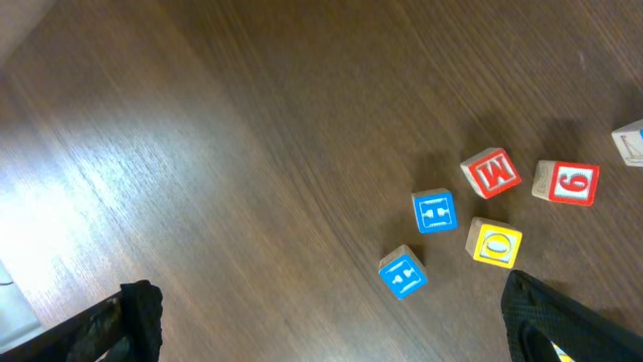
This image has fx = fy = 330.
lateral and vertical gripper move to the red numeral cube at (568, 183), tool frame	183 mm right and 35 mm down.
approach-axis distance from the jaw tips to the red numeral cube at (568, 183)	145 mm.
